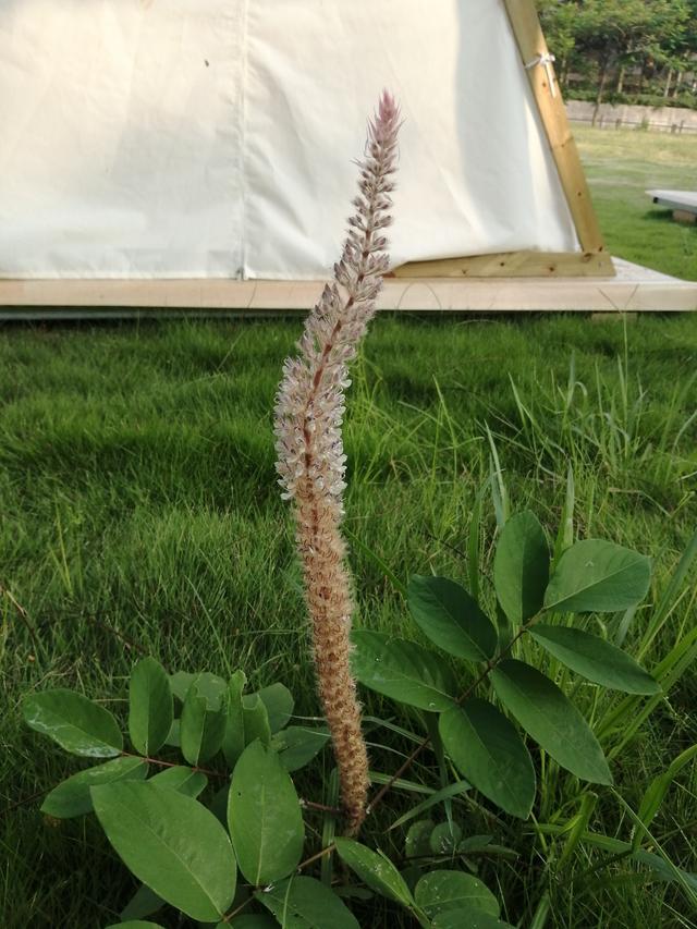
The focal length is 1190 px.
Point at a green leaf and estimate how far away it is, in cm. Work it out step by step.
Location: (170, 845)
Opposite edges: (105, 785), (230, 903)
Size in the image = √((230 − 105)² + (903 − 785)²) = 172 px
Physical size ≈ 8.0 cm
Distance from the camera = focal length × physical size ÷ size in the image = 1190 × 8.0 ÷ 172 = 55.3 cm
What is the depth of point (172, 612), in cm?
80.5
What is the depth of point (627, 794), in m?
0.69
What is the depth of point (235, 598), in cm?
81.2
